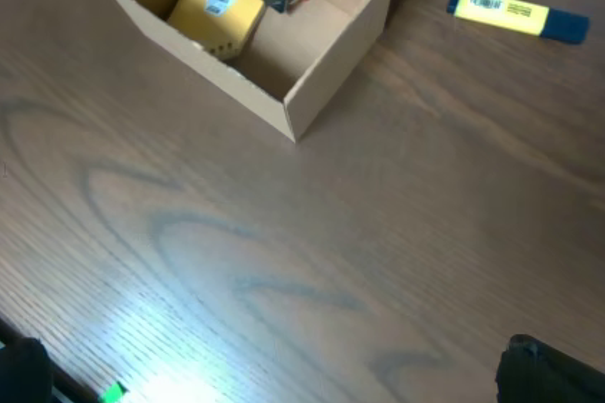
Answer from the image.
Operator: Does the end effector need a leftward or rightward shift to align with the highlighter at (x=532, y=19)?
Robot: Right
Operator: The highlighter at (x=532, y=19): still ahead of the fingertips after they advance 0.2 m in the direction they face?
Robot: Yes
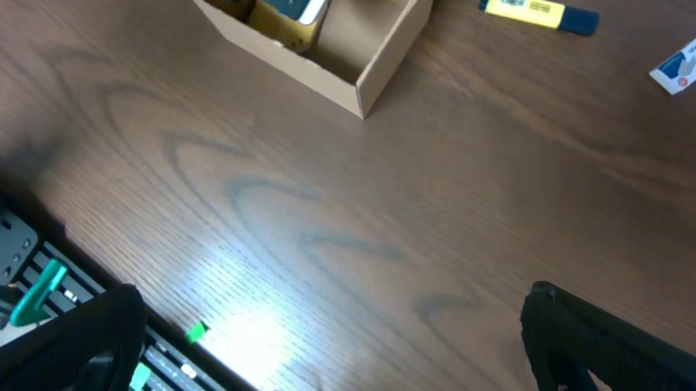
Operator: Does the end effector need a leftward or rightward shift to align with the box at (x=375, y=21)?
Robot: Right
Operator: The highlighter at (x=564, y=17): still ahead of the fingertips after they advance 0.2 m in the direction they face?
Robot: Yes
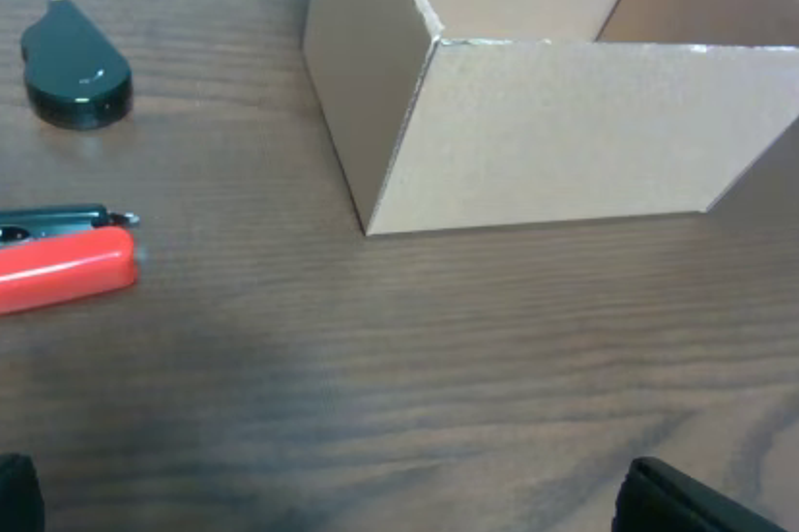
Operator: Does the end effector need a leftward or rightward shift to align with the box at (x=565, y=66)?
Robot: Right
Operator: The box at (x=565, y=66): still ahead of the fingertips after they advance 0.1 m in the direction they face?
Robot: Yes
